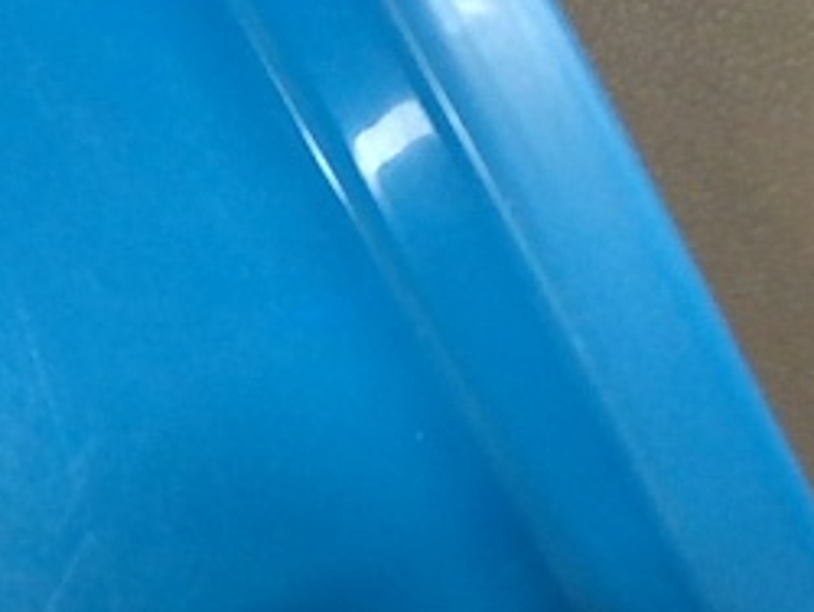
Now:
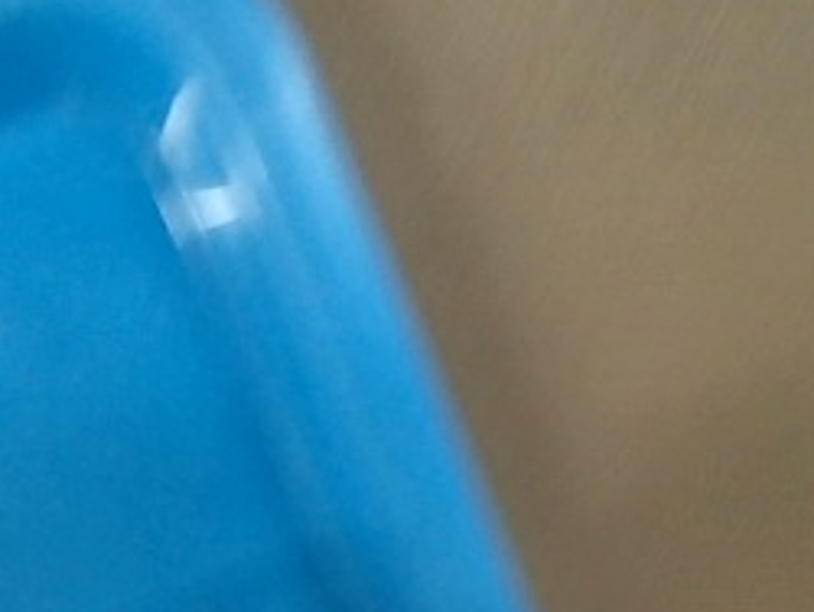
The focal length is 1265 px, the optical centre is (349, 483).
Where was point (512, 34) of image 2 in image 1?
out of view
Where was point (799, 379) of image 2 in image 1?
out of view
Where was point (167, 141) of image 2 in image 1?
out of view
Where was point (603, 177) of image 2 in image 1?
out of view
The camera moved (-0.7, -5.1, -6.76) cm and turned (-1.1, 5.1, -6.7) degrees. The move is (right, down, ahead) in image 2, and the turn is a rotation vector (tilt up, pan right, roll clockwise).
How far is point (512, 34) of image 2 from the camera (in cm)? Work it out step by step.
In image 1: out of view, so can't triangulate
Depth ≈ 19.4 cm
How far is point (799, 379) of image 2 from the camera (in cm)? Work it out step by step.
In image 1: out of view, so can't triangulate
Depth ≈ 20.7 cm
